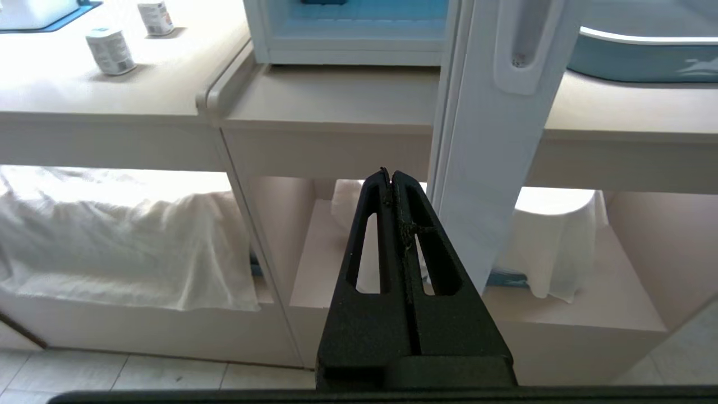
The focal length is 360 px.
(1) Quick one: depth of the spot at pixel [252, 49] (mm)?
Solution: ~554 mm
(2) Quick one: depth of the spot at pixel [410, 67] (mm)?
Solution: ~546 mm
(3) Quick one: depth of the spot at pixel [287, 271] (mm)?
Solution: ~804 mm
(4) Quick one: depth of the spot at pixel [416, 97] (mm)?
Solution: ~488 mm
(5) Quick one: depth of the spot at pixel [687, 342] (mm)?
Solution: ~1147 mm
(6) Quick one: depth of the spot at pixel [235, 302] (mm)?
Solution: ~829 mm
